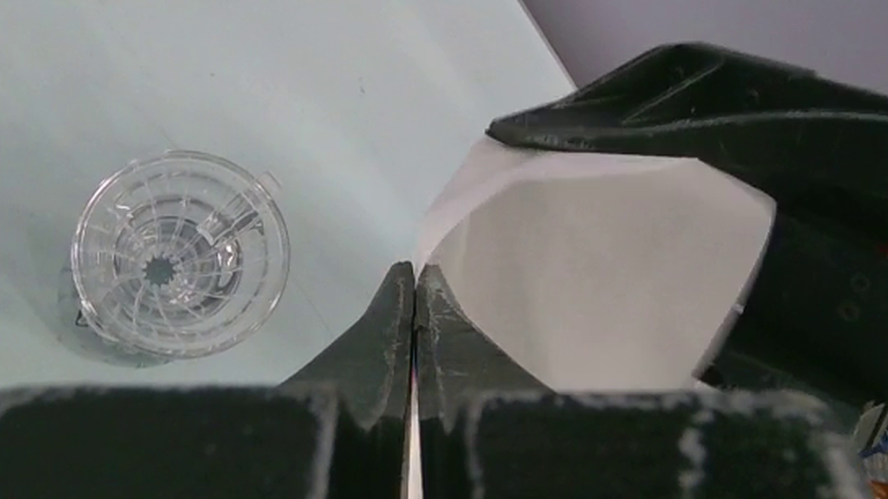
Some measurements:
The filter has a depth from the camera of 37.0 cm.
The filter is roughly 10.5 cm across.
